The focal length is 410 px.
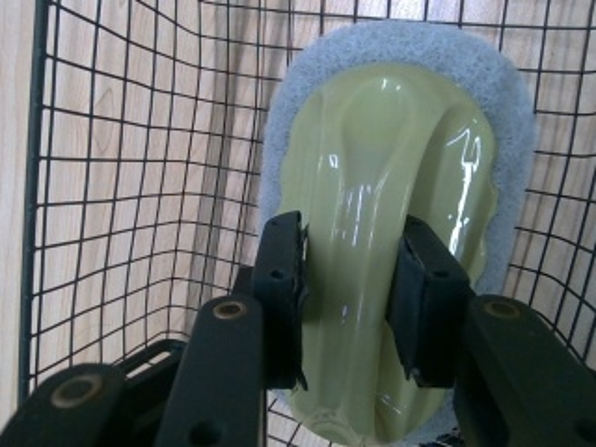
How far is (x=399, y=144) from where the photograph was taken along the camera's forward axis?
0.09 m

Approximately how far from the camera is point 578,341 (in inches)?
5.49

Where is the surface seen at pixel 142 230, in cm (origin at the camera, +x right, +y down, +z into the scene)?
(-7.3, 0.3, 19.0)

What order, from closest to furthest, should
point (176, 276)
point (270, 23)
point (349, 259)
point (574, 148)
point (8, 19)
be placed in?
point (349, 259) → point (574, 148) → point (270, 23) → point (176, 276) → point (8, 19)

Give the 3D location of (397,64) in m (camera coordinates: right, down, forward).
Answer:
(0.025, -0.039, 0.099)

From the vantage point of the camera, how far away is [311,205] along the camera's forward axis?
94 millimetres

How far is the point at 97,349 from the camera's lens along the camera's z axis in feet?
0.71

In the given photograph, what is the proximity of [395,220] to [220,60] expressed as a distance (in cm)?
11.9

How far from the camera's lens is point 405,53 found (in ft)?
0.35

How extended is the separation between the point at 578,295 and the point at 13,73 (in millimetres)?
277

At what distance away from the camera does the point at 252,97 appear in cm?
16.7

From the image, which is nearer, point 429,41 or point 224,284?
point 429,41

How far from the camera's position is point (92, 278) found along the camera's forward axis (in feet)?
0.69

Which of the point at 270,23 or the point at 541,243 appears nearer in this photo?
the point at 541,243

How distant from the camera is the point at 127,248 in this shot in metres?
0.20

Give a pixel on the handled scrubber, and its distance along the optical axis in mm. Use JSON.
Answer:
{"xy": [392, 224], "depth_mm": 87}

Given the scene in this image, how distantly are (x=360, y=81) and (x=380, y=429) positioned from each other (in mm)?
82
